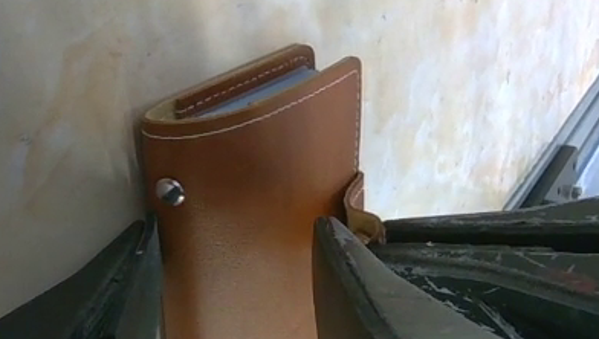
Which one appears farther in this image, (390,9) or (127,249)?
(390,9)

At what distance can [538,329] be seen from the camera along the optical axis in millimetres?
137

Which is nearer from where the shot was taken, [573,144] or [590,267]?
[590,267]

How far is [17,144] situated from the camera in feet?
0.388

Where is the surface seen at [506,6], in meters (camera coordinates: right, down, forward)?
(0.104, -0.083, 0.344)

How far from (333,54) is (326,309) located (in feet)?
0.357

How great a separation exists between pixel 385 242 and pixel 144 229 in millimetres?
71

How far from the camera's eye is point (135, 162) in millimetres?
145

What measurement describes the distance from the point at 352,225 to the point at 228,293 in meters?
0.043

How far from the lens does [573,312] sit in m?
0.129

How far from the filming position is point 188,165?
142mm

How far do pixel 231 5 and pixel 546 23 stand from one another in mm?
306

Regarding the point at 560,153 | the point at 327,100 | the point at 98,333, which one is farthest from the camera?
the point at 560,153

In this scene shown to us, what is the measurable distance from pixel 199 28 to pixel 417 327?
0.094m

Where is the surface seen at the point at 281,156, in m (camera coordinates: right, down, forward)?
(-0.005, -0.003, 0.160)

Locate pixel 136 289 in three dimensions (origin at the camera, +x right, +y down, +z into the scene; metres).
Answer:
(-0.026, 0.019, 0.105)

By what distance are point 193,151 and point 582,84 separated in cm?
47.6

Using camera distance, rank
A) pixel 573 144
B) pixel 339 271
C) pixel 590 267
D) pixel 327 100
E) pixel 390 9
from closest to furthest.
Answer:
pixel 339 271, pixel 590 267, pixel 327 100, pixel 390 9, pixel 573 144

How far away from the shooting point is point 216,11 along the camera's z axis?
158 millimetres

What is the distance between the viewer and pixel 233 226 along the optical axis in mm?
154

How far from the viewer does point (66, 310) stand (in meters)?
0.088

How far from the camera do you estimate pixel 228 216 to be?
152 millimetres

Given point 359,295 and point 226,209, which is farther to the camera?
point 226,209
